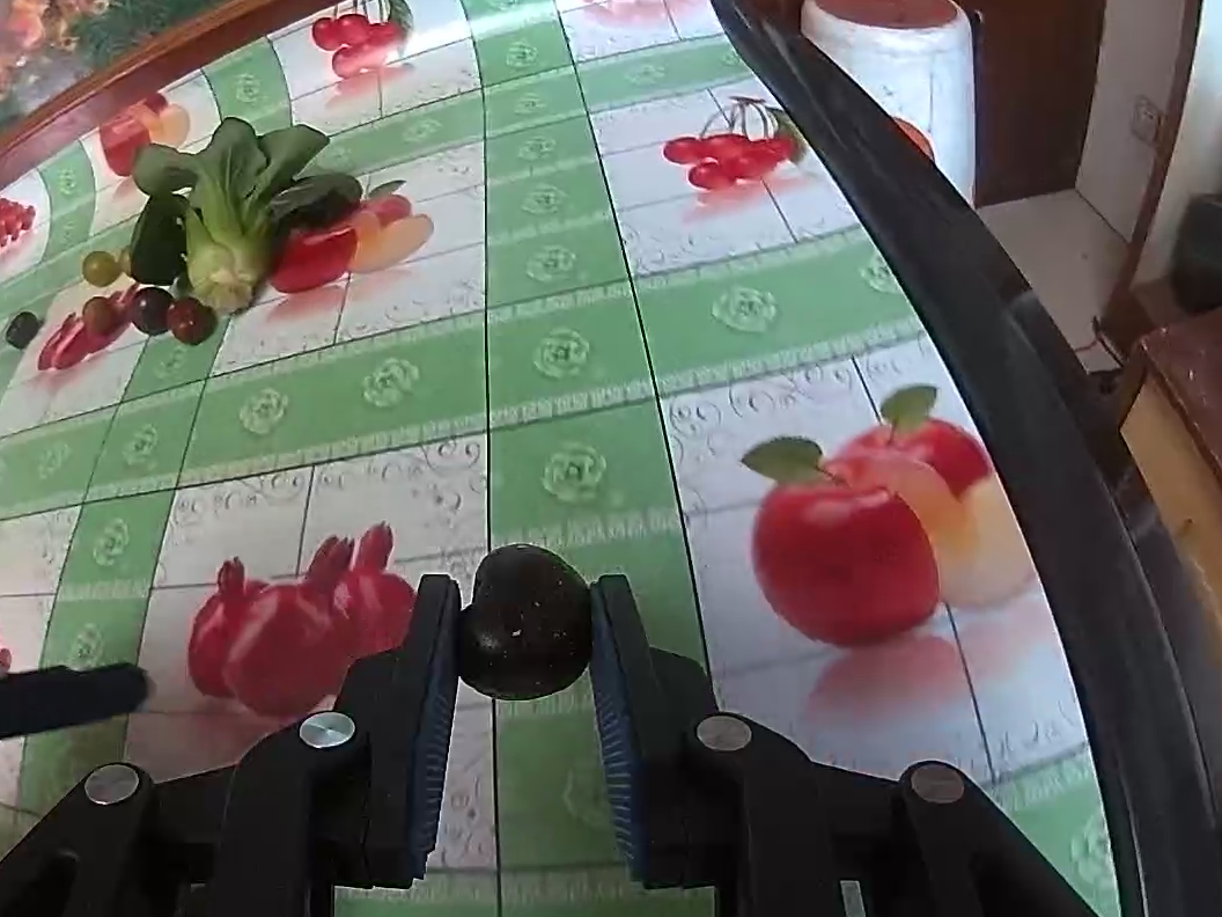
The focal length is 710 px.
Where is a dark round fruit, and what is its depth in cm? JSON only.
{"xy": [527, 621], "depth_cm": 11.1}
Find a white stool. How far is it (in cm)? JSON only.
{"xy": [891, 80], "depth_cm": 83.0}
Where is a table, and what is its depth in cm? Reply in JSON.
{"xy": [556, 358], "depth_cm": 25.3}
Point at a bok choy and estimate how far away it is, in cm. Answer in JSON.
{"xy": [226, 213], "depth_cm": 32.6}
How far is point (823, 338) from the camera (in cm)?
22.3
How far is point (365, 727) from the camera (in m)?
0.08
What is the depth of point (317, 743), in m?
0.07
